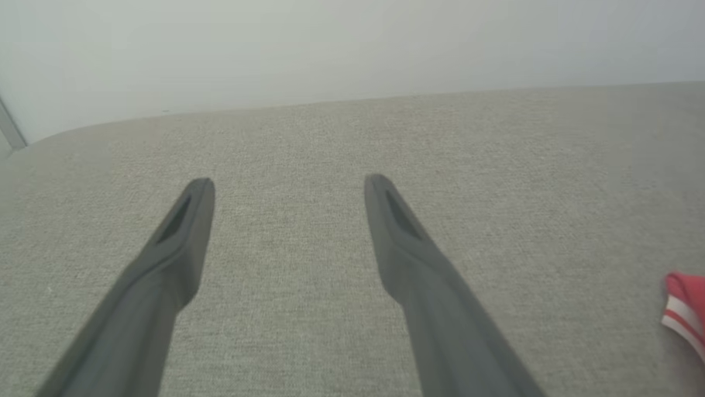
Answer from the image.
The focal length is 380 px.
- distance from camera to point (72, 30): 0.501 m.
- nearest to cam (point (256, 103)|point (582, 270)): Point (582, 270).
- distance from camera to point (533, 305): 0.204 m.
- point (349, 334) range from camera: 0.194 m.
